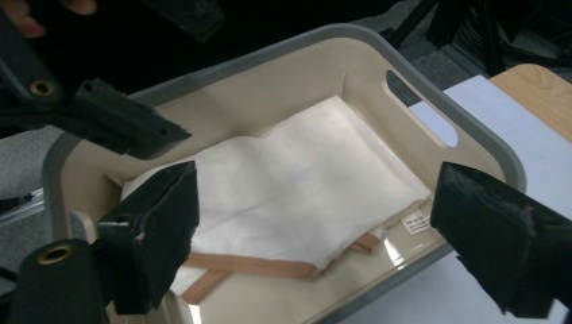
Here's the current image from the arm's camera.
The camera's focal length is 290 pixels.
> What distance separates the surface at 484,205 from the surface at 319,43?
A. 8.7 inches
B. 16.1 inches
A
> What is the distance between the camera and the surface at 312,142?
A. 20.3 inches
B. 37.7 inches
C. 5.9 inches
D. 11.0 inches
D
> Which one is farther, camera-wise: the surface at 273,104 or the surface at 64,215?
A. the surface at 64,215
B. the surface at 273,104
B
> Find the distance between the surface at 150,259 and the camera.
A. 2.5 inches
B. 1.4 inches
C. 0.8 inches
A
> What's the straight distance from the surface at 273,104 over to the surface at 64,215?
A. 14.5 inches
B. 1.9 inches
C. 3.7 inches
D. 7.3 inches
D
> farther from camera: the surface at 484,205 than the surface at 201,192?
A. Yes
B. No
B
